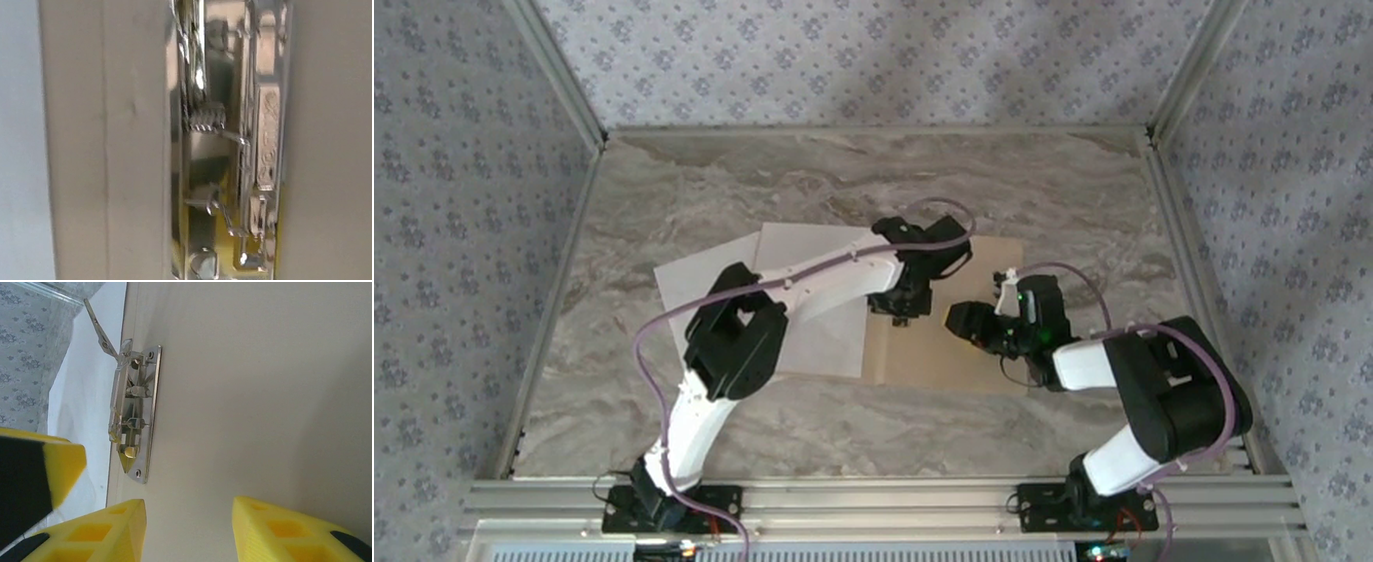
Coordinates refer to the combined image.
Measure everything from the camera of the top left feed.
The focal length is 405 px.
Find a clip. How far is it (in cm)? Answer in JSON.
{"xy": [235, 162], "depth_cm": 12.4}
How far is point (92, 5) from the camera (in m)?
0.121
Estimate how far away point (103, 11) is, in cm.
12.1
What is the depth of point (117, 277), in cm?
13.9
